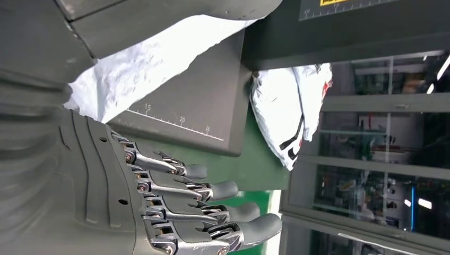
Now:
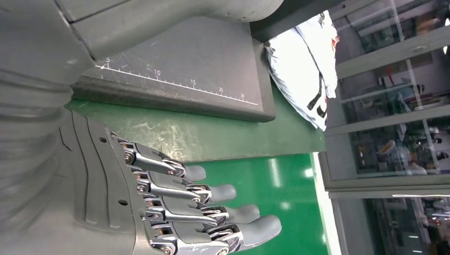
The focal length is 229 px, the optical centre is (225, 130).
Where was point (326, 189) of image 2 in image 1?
[280, 211]
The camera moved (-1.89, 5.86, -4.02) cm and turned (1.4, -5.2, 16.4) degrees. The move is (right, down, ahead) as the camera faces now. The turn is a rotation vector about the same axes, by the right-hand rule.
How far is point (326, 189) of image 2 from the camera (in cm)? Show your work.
In image 1: (280, 211)
Lens distortion: small
With the camera's turn undone = (280, 211) rotated by (-1.4, 5.2, -16.4) degrees = (325, 197)
Shift in y = 197 − 189 = 8 px, too small to triangulate
Depth by eye ≈ 225.0 cm
